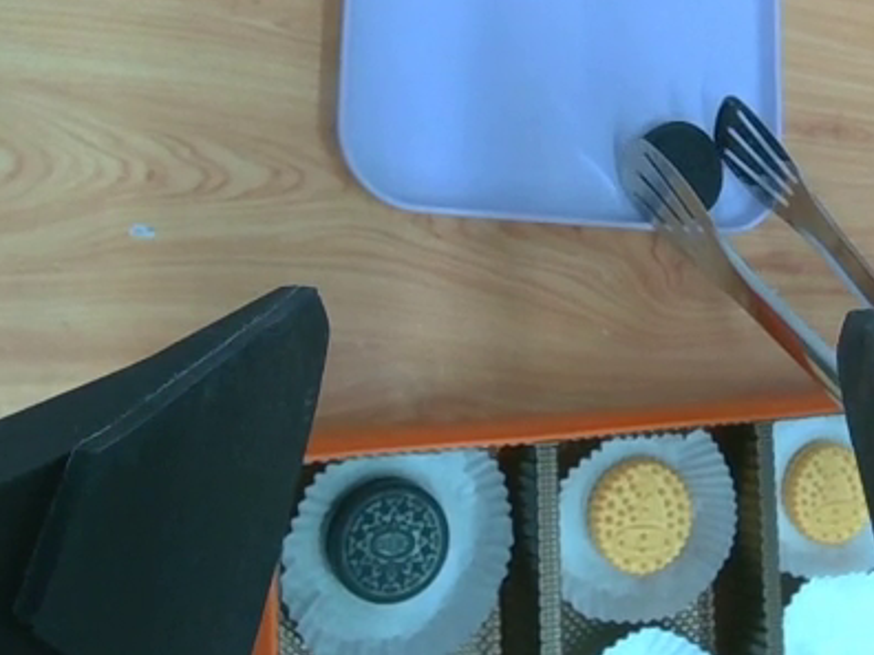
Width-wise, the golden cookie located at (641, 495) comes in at 0.047 m.
